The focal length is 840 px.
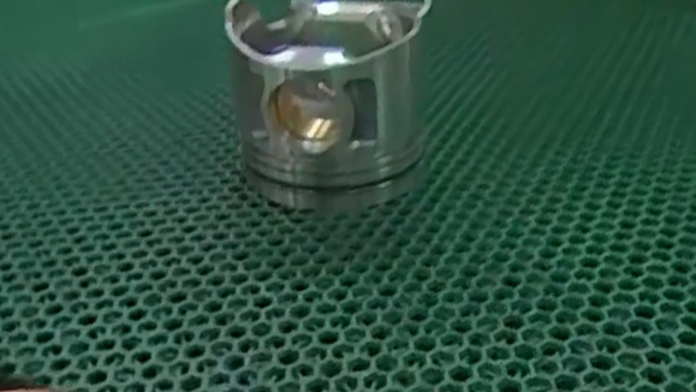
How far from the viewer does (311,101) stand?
1.595ft

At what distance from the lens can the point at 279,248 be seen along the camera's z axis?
17.43 inches

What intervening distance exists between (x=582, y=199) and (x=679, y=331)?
113 millimetres

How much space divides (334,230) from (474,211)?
7.7 centimetres

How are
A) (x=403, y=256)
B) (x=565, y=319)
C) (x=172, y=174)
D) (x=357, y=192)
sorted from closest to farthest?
(x=565, y=319)
(x=403, y=256)
(x=357, y=192)
(x=172, y=174)

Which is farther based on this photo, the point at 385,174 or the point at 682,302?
the point at 385,174

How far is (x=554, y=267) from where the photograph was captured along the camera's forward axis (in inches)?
16.20

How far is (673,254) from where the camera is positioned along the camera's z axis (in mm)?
416

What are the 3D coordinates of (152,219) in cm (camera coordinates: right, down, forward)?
(-11.2, 1.3, 47.6)

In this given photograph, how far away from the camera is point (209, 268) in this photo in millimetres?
427

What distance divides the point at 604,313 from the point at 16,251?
30.3cm

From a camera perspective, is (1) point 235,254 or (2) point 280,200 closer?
(1) point 235,254

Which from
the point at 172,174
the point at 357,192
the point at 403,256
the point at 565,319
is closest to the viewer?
the point at 565,319

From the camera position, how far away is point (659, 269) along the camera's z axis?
1.330 feet

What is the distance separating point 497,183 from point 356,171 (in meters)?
0.084

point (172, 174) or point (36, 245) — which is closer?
point (36, 245)

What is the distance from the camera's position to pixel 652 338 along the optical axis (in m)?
0.363

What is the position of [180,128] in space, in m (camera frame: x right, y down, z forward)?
(-0.111, -0.045, 0.556)

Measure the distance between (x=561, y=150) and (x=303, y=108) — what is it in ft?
0.519

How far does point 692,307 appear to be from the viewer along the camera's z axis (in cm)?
38.1

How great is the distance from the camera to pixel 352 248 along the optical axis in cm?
43.6

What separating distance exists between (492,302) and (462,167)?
0.134 meters

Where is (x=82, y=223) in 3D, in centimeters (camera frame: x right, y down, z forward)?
(-15.3, 1.6, 47.7)
